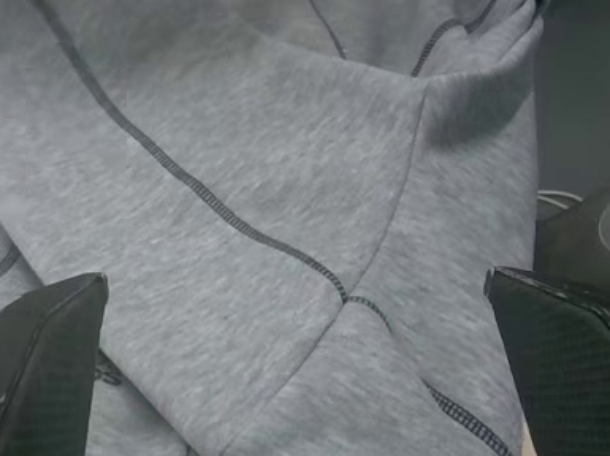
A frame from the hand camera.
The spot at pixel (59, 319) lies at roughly 0.076 meters from the camera.
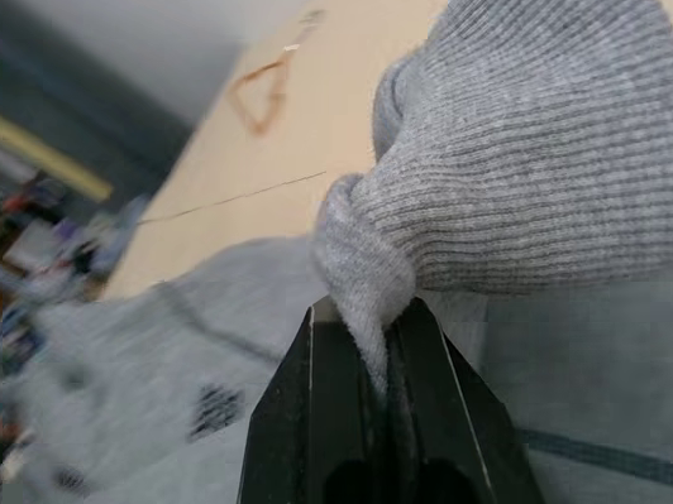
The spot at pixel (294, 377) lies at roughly 0.065 meters from the camera.
